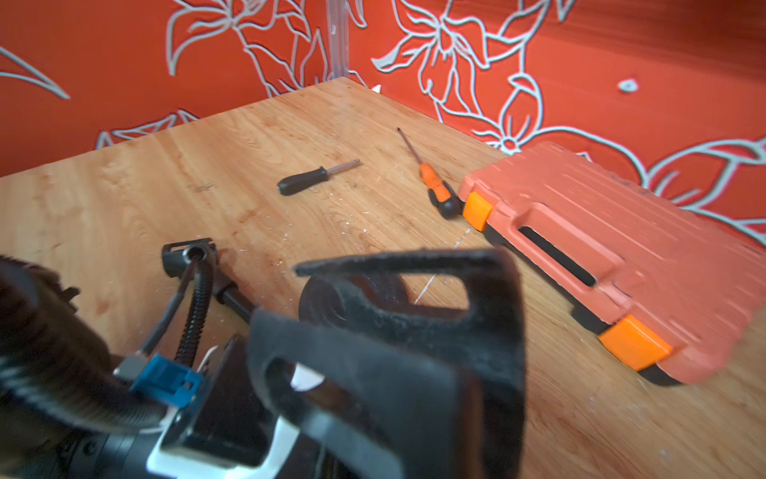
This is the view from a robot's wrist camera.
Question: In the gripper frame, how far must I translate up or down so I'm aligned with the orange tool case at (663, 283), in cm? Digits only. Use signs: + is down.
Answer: 6.1

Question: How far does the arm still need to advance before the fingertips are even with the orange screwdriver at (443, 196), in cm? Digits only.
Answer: 28.3

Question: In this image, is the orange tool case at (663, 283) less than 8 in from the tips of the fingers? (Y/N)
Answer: N.

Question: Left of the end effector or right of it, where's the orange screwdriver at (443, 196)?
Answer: right

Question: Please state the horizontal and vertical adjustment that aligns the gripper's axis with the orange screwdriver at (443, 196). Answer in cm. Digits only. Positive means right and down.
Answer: 8.9, 3.2

